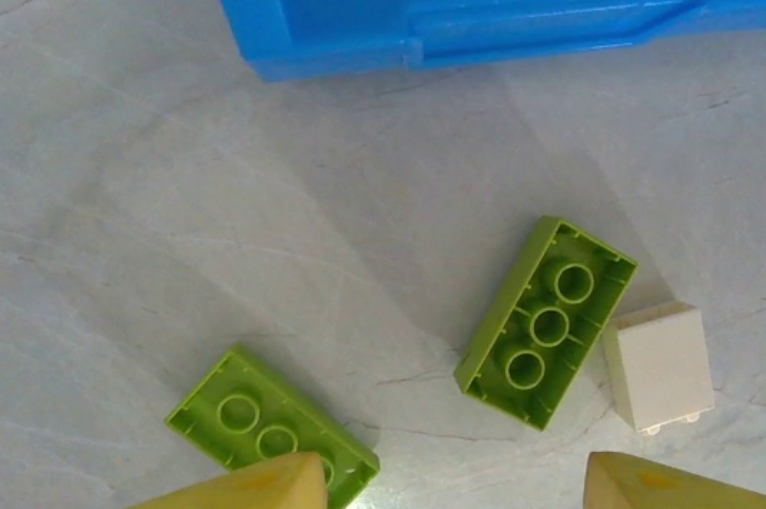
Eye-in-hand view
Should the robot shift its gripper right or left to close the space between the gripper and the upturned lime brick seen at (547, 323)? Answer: right
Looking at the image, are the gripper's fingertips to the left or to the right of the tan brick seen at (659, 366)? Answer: left
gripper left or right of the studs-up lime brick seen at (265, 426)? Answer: right
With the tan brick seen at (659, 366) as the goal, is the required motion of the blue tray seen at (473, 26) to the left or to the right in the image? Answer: right
